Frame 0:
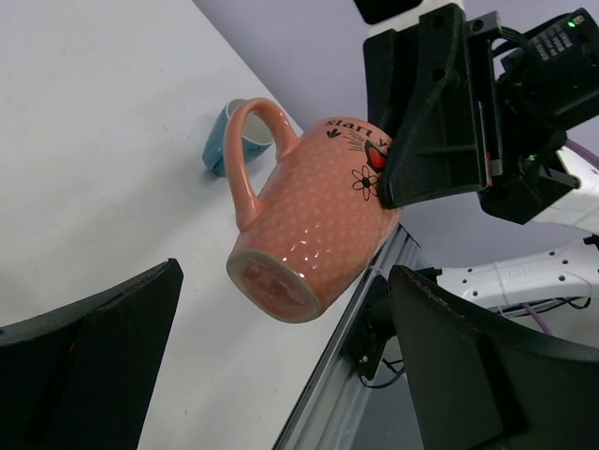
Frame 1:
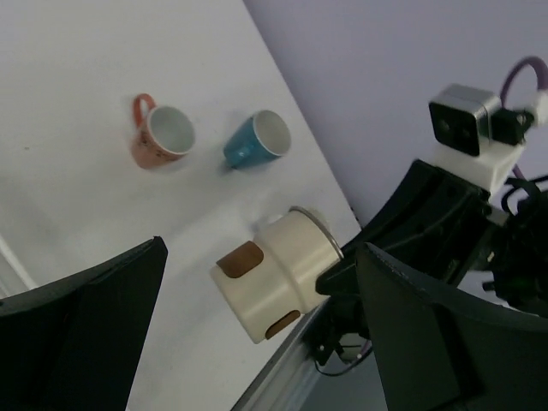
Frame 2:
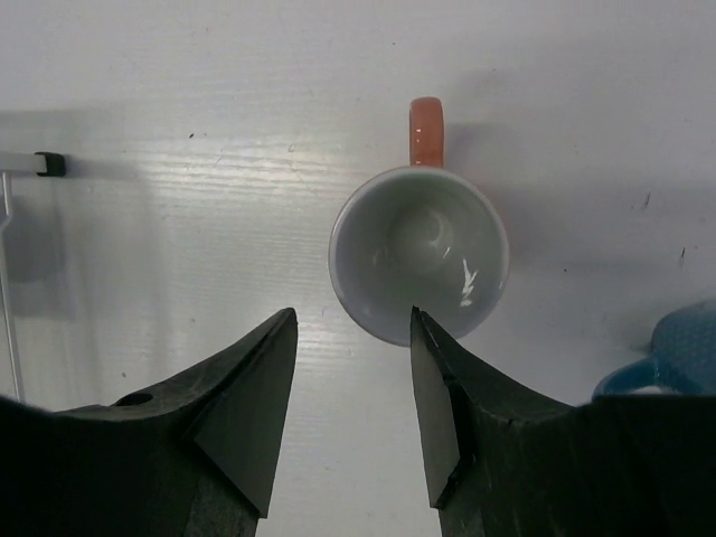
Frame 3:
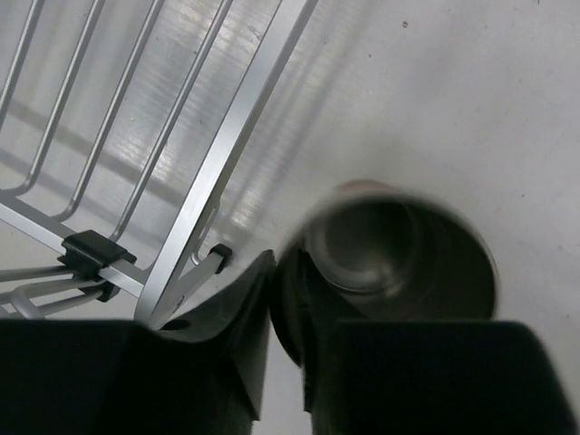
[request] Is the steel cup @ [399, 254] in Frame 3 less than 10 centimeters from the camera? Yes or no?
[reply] no
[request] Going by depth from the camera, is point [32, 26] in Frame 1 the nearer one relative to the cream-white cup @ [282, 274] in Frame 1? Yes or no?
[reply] no
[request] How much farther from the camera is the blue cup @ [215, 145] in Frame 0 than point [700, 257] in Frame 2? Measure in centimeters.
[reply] 27.4 centimeters
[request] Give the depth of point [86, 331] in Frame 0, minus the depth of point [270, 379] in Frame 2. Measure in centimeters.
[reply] -2.6 centimeters
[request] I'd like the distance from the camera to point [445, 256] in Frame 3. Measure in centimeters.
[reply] 15.5 centimeters
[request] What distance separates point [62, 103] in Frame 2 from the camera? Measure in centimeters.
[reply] 26.1 centimeters
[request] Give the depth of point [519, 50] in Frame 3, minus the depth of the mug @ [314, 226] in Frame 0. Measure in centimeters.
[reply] 3.1 centimeters
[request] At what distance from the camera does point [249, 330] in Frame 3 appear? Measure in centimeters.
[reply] 8.4 centimeters
